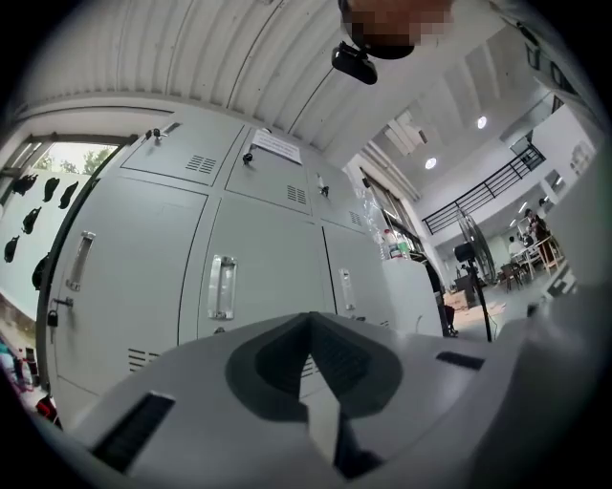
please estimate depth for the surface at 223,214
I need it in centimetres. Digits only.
28.1
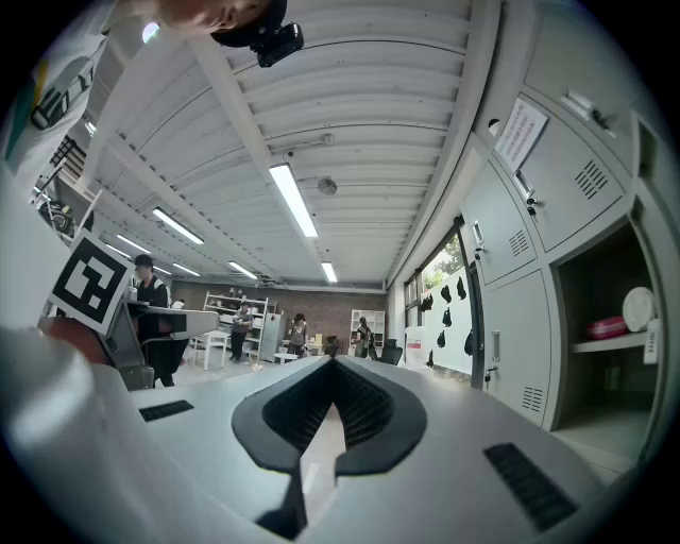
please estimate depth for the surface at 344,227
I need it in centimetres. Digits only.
263.7
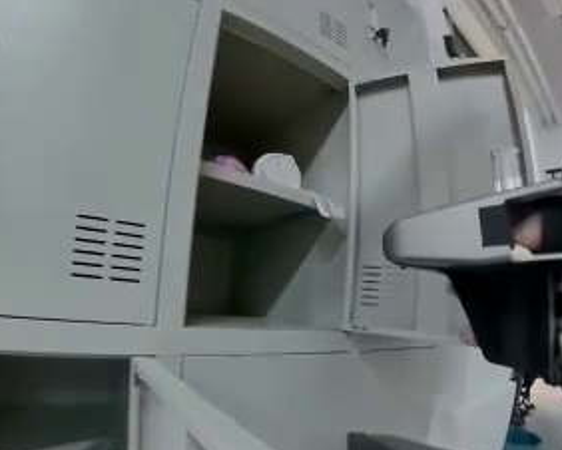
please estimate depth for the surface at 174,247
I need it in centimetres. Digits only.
29.1
